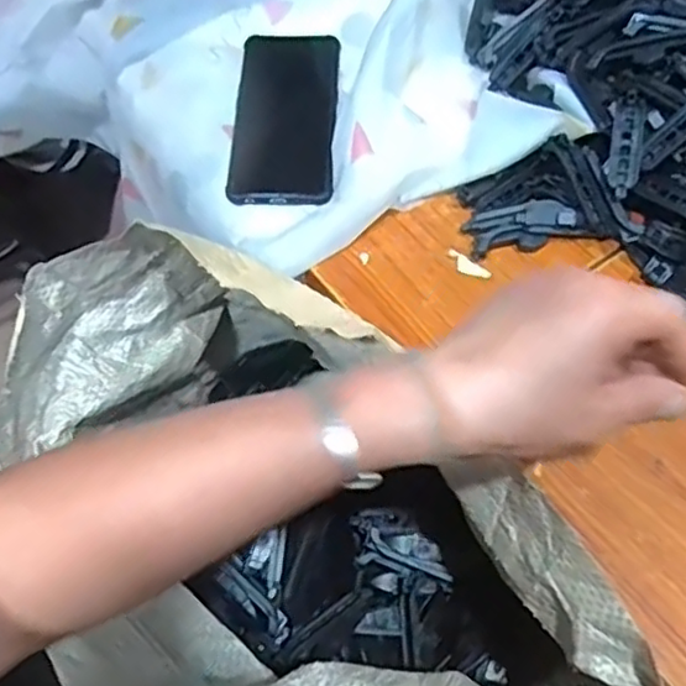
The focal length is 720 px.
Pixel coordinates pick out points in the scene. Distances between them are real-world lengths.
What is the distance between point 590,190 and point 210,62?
305 millimetres

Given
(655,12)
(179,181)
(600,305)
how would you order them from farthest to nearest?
(179,181) → (655,12) → (600,305)

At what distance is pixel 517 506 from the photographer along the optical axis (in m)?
0.370

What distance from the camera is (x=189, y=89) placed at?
56.3 cm

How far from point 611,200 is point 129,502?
344 mm

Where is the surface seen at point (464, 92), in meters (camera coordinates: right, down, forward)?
(0.099, -0.204, 0.585)

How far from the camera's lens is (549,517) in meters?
0.350

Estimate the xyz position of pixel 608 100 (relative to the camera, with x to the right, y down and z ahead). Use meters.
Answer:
(0.177, -0.161, 0.470)

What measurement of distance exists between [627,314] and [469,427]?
79 millimetres

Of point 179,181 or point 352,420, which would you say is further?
point 179,181

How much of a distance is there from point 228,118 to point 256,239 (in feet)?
0.362

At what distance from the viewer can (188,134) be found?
555 mm

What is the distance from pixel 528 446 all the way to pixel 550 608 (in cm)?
12.0

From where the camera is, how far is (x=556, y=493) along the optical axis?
0.399 m

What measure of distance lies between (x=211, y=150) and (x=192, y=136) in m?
0.024

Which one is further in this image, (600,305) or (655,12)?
(655,12)

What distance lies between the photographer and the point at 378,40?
20.01 inches

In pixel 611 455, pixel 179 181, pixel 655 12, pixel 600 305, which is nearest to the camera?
pixel 600 305

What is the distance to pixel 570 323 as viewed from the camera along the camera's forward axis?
28.4 cm

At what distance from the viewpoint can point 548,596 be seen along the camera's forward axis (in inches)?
14.05

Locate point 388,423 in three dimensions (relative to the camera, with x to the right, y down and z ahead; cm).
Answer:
(1.9, 3.3, 28.9)

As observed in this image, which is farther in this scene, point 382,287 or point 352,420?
point 382,287

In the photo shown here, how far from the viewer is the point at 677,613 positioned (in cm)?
36.2
